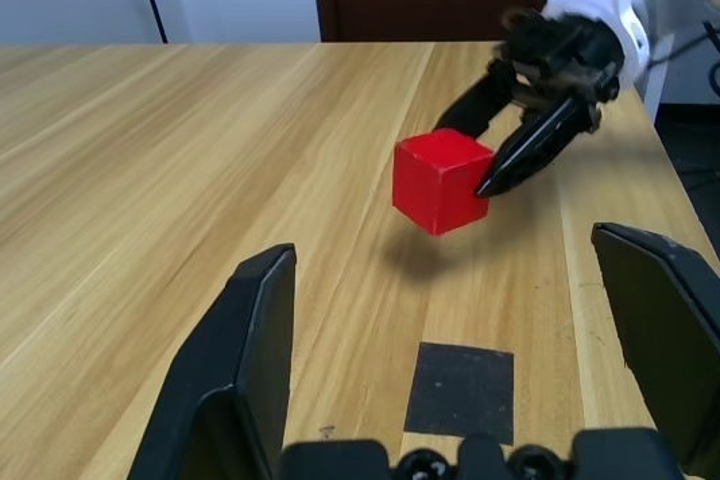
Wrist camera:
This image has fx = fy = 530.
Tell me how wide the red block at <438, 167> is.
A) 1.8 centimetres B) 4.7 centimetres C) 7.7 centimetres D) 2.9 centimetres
B) 4.7 centimetres

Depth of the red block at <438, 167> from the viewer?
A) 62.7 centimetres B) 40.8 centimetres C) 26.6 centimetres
C) 26.6 centimetres

